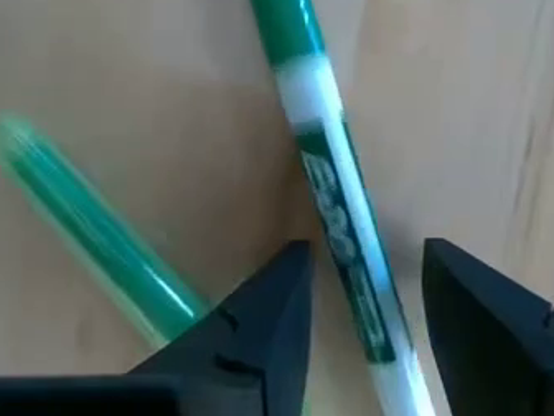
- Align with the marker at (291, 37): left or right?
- left
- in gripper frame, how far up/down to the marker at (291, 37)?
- 0.043 m up
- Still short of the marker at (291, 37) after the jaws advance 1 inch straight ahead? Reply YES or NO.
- NO
